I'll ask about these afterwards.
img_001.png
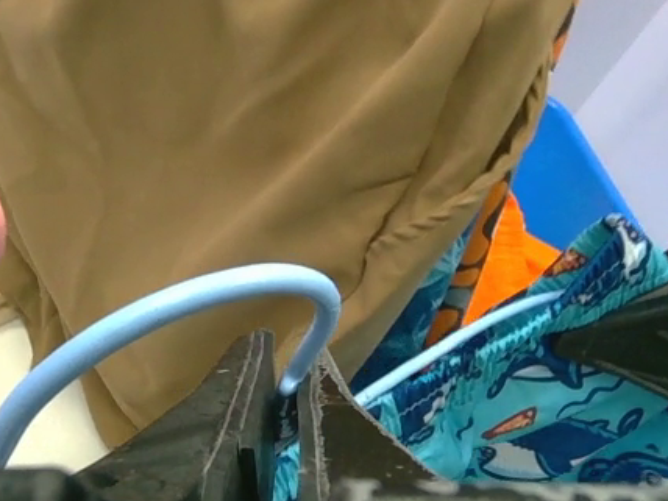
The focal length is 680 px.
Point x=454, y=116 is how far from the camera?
8.4 inches
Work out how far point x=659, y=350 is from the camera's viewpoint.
10.0 inches
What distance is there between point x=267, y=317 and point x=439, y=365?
3.9 inches
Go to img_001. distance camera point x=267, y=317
12.0 inches
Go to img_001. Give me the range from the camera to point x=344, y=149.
9.1 inches
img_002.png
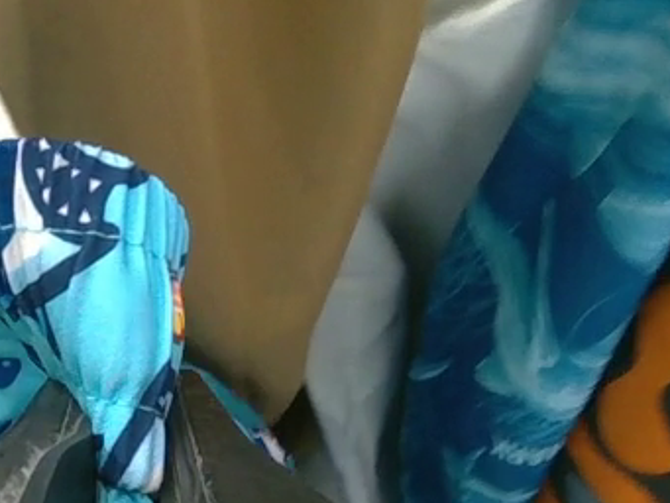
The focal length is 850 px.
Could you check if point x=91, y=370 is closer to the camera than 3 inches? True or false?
false
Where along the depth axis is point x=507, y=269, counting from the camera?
8.6 inches
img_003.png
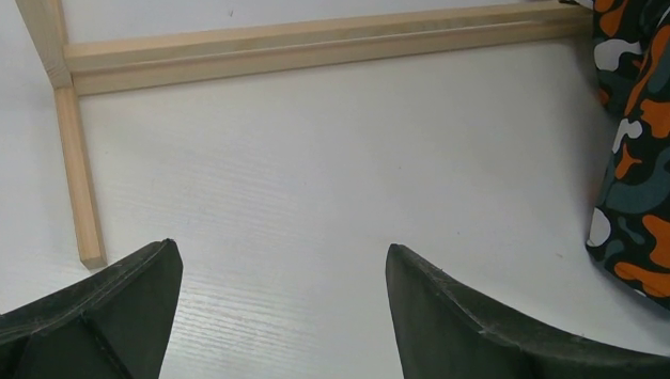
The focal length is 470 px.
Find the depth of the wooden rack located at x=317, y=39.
14.3 inches
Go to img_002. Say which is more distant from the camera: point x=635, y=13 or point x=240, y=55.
point x=240, y=55
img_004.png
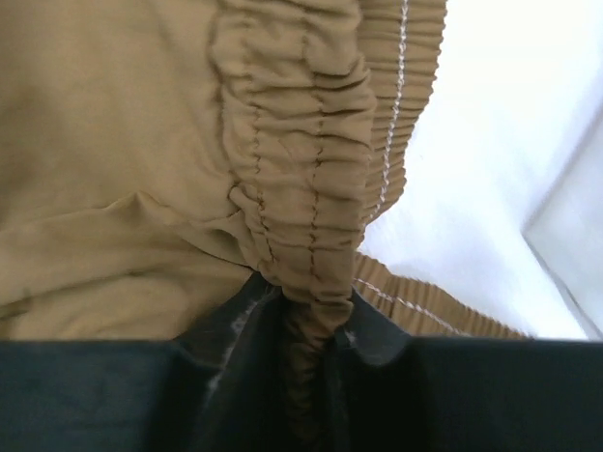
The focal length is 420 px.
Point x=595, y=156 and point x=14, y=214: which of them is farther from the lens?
point x=595, y=156
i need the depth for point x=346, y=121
4.0 inches
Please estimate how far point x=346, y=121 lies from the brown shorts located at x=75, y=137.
3.3 inches
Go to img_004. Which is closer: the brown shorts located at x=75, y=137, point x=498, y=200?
the brown shorts located at x=75, y=137
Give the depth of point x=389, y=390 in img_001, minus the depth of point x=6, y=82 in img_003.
-3.4 inches
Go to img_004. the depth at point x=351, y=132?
4.0 inches
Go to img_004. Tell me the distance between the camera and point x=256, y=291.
4.4 inches
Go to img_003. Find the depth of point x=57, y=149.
11.9 inches
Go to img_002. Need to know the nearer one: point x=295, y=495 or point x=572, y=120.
point x=295, y=495
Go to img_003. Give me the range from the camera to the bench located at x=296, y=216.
13.2 inches
